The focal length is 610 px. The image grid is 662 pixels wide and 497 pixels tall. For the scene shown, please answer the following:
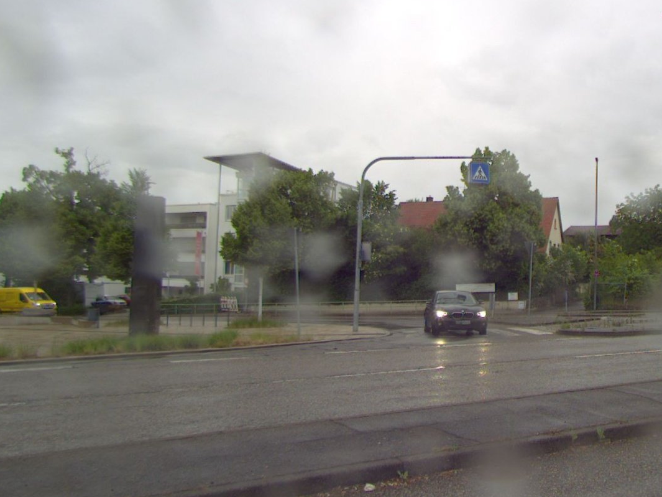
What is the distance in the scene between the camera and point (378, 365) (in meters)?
9.94

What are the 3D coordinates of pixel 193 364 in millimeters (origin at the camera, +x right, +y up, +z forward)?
(-2257, -1860, 10700)

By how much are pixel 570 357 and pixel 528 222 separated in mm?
32290

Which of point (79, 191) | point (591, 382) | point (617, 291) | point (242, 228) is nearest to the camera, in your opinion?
point (591, 382)

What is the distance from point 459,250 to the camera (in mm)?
45158

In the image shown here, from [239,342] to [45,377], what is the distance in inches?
221

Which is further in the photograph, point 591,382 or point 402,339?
point 402,339

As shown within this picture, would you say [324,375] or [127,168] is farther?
[127,168]

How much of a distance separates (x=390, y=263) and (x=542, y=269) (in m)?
11.7

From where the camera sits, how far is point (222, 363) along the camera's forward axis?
425 inches

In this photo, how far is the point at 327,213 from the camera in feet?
160

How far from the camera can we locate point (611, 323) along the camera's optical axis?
53.7ft

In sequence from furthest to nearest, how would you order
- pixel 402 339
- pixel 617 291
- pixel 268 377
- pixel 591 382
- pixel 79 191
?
1. pixel 79 191
2. pixel 617 291
3. pixel 402 339
4. pixel 268 377
5. pixel 591 382

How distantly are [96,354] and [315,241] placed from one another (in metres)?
37.5

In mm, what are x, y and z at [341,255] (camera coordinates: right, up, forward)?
(949, -573, 48679)

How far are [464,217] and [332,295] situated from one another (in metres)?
13.6

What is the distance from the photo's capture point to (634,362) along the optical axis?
9705 millimetres

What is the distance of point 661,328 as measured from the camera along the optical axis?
16.4 meters

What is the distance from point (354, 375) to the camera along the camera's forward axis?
9117 millimetres

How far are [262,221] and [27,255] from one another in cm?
1726

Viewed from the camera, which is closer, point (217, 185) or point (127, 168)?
point (127, 168)

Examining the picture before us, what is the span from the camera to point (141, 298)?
23708 millimetres

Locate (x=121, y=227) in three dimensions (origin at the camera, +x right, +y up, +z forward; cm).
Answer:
(-1025, 97, 3290)
